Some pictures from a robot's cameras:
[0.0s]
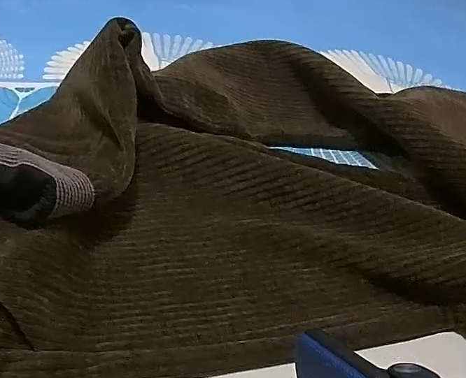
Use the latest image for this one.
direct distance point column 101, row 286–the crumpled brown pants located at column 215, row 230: 10 centimeters
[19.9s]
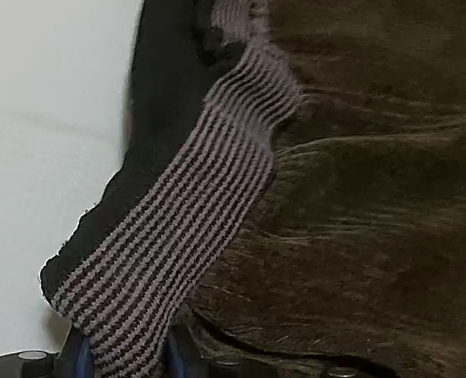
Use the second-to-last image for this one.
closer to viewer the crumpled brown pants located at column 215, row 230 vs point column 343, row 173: The crumpled brown pants located at column 215, row 230
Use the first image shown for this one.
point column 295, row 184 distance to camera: 42 centimeters
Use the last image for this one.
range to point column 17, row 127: 24 centimeters
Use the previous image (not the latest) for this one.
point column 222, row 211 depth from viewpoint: 42 centimeters
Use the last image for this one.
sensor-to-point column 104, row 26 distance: 28 centimeters
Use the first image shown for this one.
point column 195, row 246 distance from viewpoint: 39 centimeters
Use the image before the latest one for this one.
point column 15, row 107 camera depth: 52 centimeters
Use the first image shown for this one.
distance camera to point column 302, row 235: 40 centimeters
